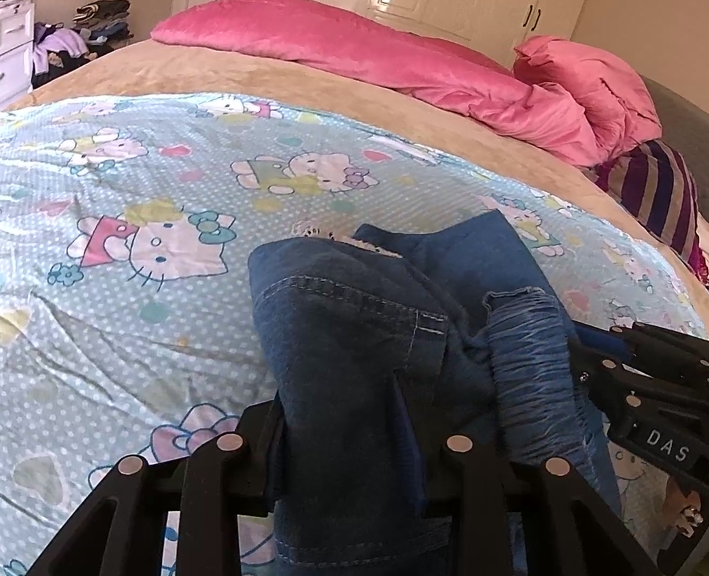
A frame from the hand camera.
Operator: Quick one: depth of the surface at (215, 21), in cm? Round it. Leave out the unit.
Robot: 70
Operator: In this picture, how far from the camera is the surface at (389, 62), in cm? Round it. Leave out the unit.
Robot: 64
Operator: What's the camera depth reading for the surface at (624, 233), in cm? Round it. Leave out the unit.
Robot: 46
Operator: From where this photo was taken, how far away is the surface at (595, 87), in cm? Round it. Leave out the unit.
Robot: 59
